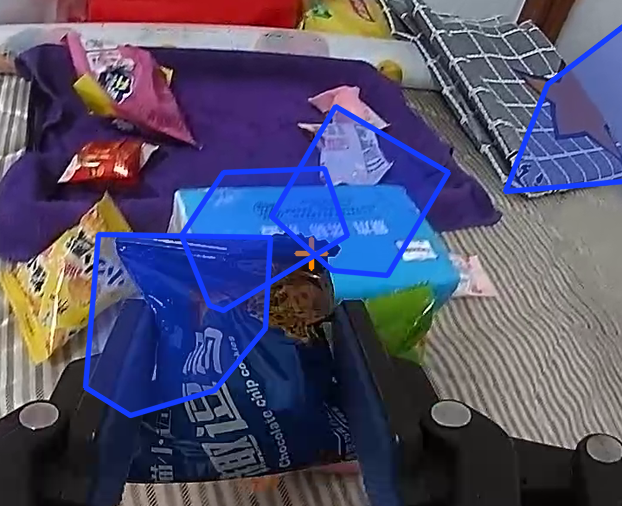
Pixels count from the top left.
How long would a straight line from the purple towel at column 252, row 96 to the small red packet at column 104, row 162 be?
7.5 inches

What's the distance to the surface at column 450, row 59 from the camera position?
21.2 inches

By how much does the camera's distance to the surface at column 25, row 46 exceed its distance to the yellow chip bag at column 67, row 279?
5.3 inches

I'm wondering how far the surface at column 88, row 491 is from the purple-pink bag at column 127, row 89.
13.4 inches

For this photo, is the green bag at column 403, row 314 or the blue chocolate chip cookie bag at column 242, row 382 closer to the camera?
the blue chocolate chip cookie bag

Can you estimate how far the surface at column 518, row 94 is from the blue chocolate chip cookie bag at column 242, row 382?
23.9 inches

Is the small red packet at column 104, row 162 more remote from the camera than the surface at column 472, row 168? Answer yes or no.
no

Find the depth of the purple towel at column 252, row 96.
18.6 inches

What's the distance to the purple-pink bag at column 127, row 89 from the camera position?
13.9 inches

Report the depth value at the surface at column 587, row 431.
12.9 inches

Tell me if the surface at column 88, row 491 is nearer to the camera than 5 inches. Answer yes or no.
yes

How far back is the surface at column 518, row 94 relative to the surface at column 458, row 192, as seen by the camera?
7.7 inches

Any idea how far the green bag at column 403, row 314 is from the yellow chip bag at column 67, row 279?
6.6 inches

